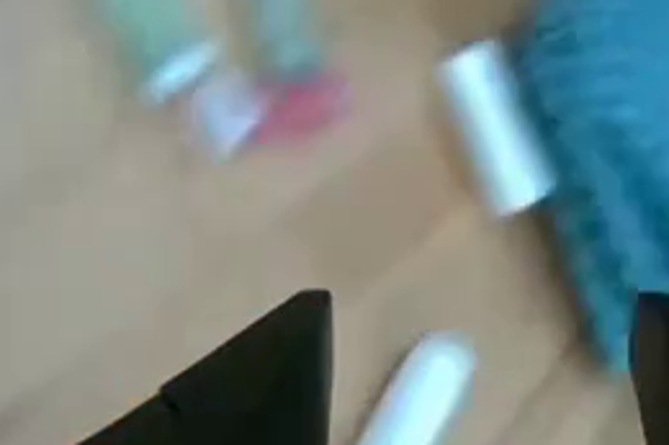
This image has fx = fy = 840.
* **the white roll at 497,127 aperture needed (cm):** 3.3
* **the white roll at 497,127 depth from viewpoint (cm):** 40.3
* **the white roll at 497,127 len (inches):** 3.3
